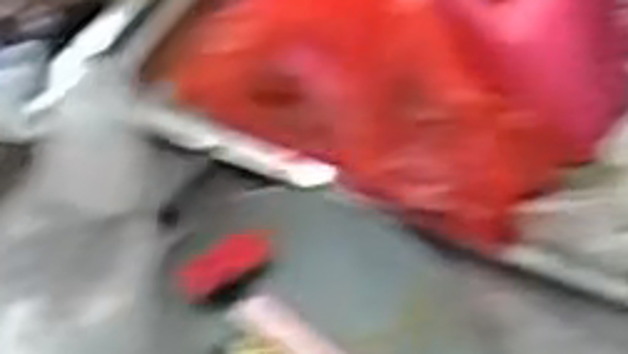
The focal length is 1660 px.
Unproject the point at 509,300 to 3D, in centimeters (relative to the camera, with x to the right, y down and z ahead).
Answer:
(8.5, 5.4, 72.5)

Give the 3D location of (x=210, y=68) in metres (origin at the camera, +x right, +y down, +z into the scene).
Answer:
(-0.049, -0.051, 0.782)

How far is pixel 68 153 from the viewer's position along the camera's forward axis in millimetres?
760

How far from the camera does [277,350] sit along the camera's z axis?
0.70 m

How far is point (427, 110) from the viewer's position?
2.343ft

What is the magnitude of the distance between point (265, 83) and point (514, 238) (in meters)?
0.14

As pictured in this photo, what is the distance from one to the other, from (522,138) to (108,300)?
196 mm

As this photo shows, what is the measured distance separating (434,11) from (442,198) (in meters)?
0.08

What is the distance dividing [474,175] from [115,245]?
0.535 feet

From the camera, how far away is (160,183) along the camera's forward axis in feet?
2.53

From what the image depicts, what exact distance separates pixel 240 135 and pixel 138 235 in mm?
77

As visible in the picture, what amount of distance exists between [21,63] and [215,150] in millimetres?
98

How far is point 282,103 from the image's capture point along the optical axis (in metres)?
0.78

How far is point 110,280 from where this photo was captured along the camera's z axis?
2.407ft

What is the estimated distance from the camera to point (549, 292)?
726 millimetres

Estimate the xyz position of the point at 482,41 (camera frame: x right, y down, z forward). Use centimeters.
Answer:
(7.8, -6.3, 76.8)

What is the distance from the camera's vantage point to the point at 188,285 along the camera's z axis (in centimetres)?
71.8

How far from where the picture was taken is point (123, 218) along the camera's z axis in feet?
2.48
